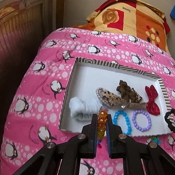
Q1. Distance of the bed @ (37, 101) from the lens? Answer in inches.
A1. 9.9

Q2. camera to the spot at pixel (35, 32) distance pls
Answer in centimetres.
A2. 45.6

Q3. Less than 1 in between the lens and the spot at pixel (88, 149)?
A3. No.

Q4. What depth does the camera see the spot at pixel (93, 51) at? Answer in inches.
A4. 15.4

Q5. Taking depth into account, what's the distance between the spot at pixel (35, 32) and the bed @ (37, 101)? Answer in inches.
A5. 17.3

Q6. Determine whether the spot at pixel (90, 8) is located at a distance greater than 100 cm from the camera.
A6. No.

